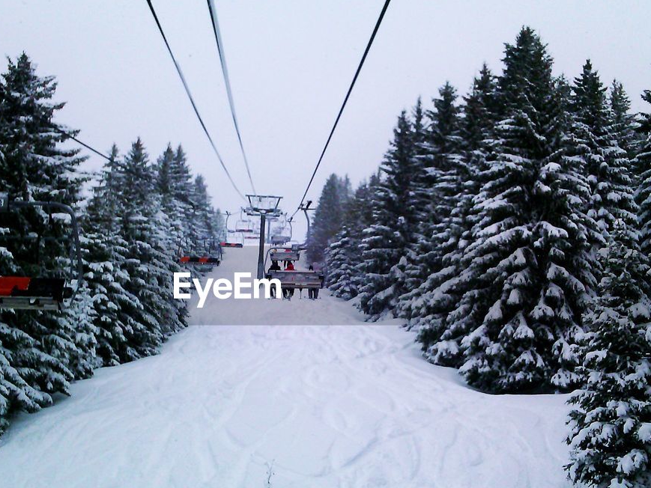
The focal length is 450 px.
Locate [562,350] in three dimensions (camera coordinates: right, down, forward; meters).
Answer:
(6.72, 3.09, 13.24)

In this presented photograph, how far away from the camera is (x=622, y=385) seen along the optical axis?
306 inches

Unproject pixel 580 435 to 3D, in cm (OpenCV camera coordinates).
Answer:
(438, 333, 792)

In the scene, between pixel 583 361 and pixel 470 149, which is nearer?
pixel 583 361

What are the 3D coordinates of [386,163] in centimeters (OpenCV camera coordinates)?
(387, -513, 3064)

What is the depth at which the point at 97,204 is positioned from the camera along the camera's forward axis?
2003 centimetres

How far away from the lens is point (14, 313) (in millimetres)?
12776

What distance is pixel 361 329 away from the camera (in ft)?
90.6

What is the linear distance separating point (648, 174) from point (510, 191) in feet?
12.5

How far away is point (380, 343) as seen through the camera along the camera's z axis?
23630mm

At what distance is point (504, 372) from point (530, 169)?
7.07 meters

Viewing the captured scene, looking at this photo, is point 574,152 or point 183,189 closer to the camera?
point 574,152

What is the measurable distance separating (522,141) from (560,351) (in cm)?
772

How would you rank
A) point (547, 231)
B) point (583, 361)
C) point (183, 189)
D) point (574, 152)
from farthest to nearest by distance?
point (183, 189) → point (574, 152) → point (547, 231) → point (583, 361)

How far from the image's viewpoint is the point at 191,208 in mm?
45175

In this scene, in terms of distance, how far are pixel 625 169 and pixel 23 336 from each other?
25371mm

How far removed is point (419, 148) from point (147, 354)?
66.4 feet

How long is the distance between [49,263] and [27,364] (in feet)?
10.8

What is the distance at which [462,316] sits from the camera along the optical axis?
18053 mm

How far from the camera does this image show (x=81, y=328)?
53.6 ft

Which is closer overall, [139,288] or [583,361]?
[583,361]

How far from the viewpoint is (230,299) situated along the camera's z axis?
144 feet

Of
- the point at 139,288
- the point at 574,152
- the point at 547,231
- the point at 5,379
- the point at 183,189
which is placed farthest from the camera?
the point at 183,189
